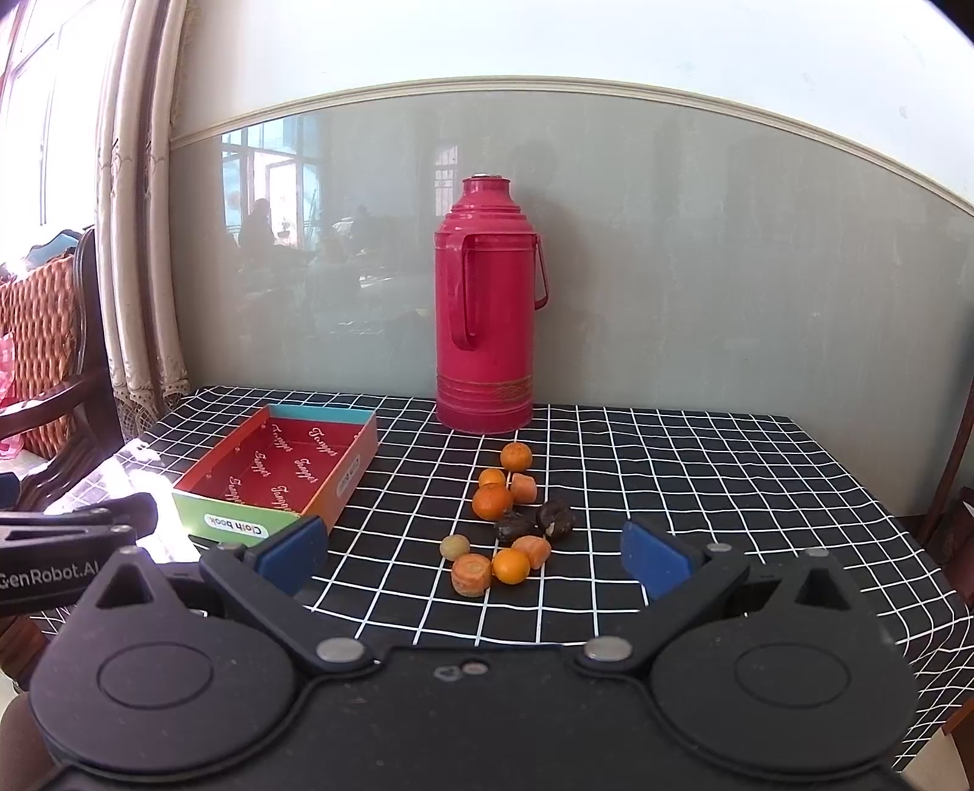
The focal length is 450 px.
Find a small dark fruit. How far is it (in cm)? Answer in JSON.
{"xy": [556, 517], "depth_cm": 43.8}
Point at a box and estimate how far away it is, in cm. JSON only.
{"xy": [292, 462], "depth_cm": 56.2}
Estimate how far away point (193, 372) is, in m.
0.861
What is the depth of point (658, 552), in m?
0.104
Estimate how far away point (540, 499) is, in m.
0.503
